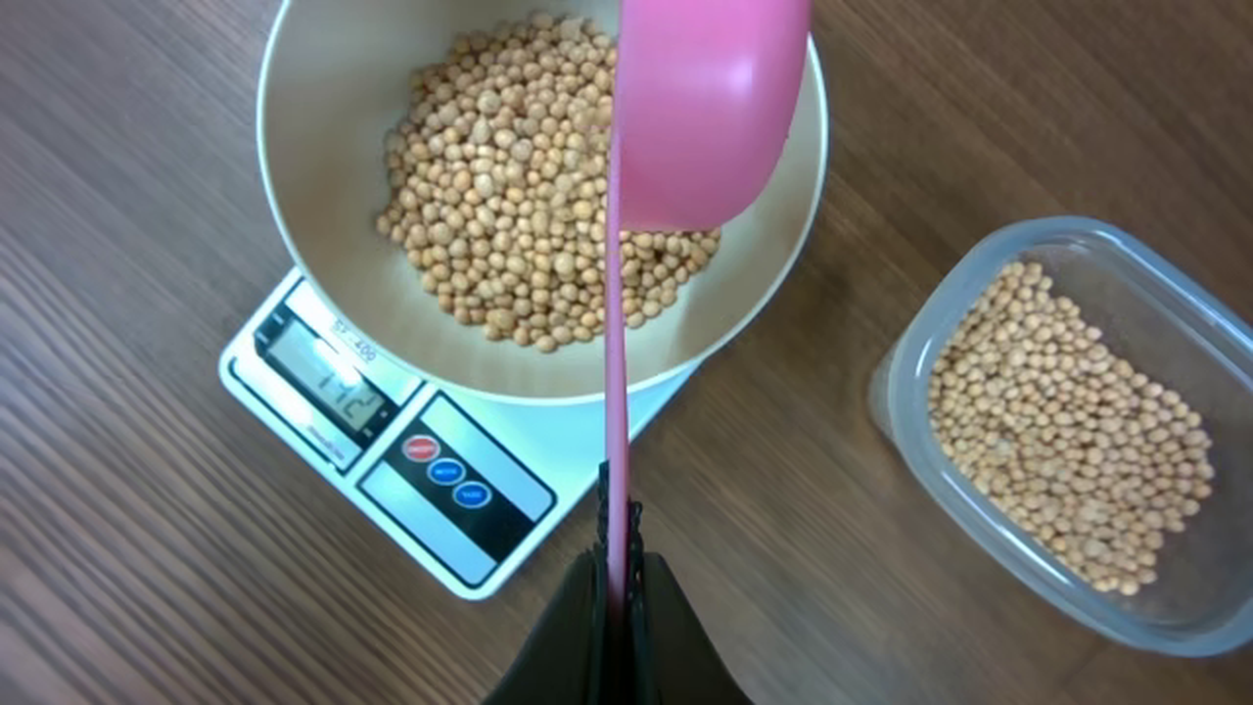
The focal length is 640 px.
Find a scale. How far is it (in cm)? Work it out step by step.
Position in the image: (463, 469)
Endpoints: (280, 284), (557, 524)
Size in pixels = √((557 - 280)² + (524 - 284)²) = 367 px
Physical size ≈ 15.2 cm
Depth = focal length × physical size / size in pixels = 640 × 15.2 / 367 = 26.5 cm
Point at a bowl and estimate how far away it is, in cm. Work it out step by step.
Position in the image: (1177, 333)
Endpoints: (1012, 571), (1215, 300)
Size in pixels = √((1215 - 1012)² + (571 - 300)²) = 339 px
Physical size ≈ 11.9 cm
Depth = focal length × physical size / size in pixels = 640 × 11.9 / 339 = 22.5 cm
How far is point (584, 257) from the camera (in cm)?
23.3
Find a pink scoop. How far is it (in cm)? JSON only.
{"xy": [711, 51], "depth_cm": 11.2}
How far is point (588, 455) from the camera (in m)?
0.26
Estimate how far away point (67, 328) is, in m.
0.28
